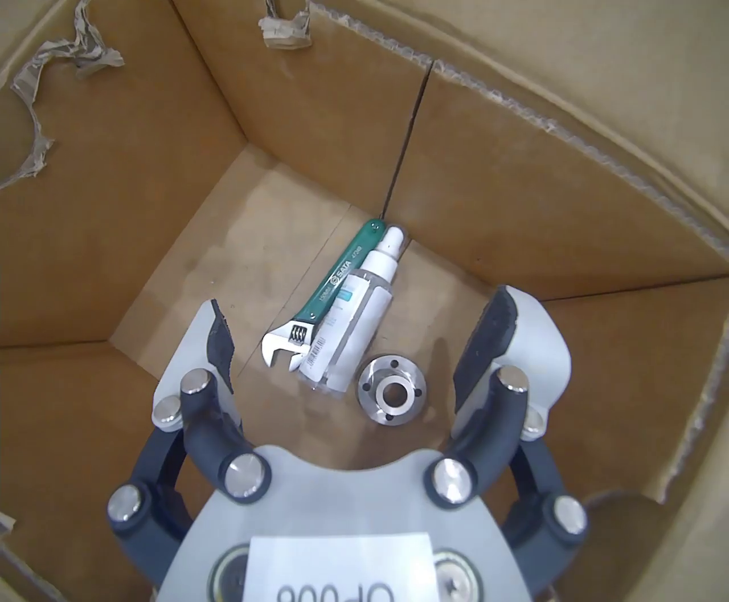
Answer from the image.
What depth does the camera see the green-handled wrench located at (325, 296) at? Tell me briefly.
Depth: 229mm.
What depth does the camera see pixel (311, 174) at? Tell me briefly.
Depth: 236mm.
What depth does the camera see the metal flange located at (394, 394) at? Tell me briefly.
Depth: 219mm.
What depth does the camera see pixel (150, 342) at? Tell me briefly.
Depth: 235mm.
